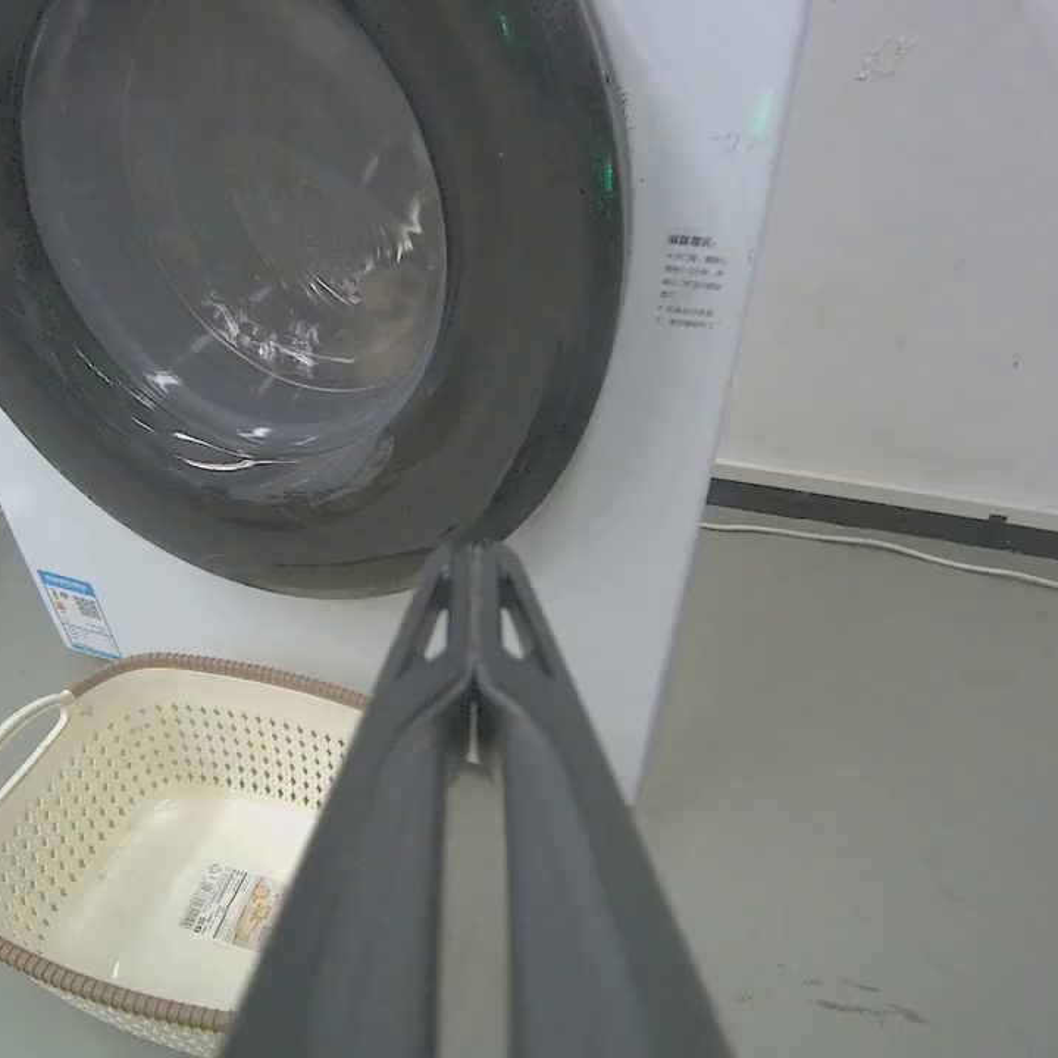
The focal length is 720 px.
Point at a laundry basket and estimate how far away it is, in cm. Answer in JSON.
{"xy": [110, 876], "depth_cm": 59.6}
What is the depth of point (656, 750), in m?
0.699
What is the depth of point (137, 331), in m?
0.541
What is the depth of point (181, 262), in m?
0.516
